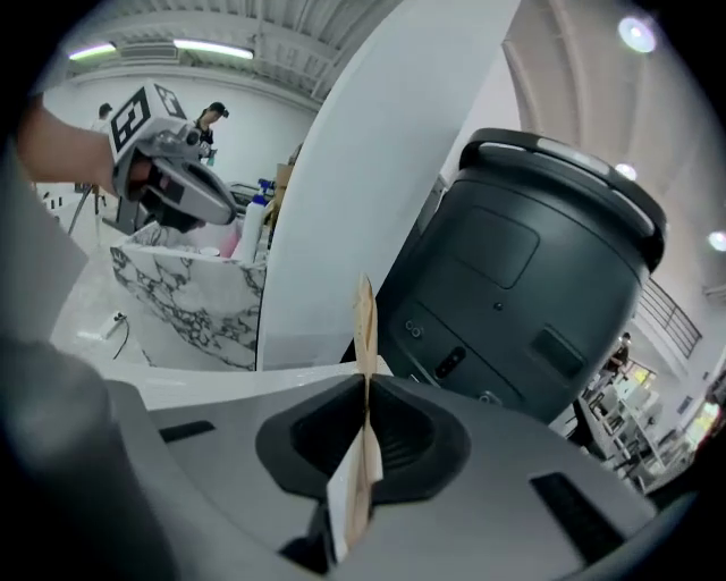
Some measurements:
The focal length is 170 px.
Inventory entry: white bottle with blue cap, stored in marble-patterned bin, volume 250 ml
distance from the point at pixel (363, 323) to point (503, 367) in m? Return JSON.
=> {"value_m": 0.320}
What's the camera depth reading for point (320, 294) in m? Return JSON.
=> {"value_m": 0.368}
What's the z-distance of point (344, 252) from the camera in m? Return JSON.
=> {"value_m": 0.332}
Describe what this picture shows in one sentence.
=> A fisheye view from a grey gripper holding a thin, tan, paper-like item, with a large dark rounded object, a white panel, another hand-held gripper and people in a bright indoor space.
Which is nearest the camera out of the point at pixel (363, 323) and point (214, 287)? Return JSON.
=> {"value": "point at pixel (363, 323)"}
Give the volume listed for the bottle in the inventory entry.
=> 250 ml
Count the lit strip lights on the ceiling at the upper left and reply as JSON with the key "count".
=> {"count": 2}
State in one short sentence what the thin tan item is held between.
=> The thin tan item is between the black jaws of the gripper.
